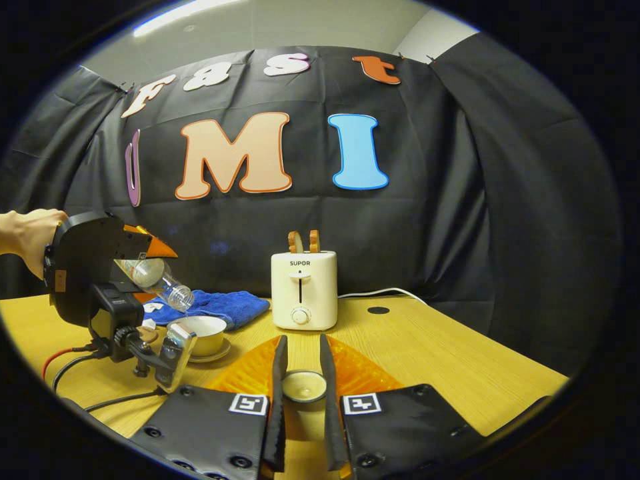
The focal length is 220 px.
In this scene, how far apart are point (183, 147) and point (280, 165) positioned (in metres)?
0.369

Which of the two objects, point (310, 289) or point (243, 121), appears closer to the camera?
point (310, 289)

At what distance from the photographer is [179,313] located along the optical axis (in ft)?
1.252

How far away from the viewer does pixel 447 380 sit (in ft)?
0.565

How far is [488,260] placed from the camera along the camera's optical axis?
53.5 centimetres

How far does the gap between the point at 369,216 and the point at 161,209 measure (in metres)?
0.684

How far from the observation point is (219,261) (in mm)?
612

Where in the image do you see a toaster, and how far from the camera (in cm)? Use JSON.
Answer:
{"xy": [304, 291], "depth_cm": 37.3}

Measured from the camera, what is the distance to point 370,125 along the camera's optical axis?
1.953 feet

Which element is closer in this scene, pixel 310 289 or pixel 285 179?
pixel 310 289

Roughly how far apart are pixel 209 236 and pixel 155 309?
30.4cm

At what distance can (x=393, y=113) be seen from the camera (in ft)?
1.965

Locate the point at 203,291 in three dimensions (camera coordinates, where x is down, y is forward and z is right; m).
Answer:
(0.200, 0.630, -0.396)

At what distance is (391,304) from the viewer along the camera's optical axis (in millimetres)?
544

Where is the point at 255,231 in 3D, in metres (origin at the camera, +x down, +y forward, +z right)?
(-0.031, 0.602, -0.188)

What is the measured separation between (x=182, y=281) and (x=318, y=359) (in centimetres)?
59.3

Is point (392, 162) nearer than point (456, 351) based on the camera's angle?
No

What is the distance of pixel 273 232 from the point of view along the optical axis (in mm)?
606

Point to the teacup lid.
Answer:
(304, 385)
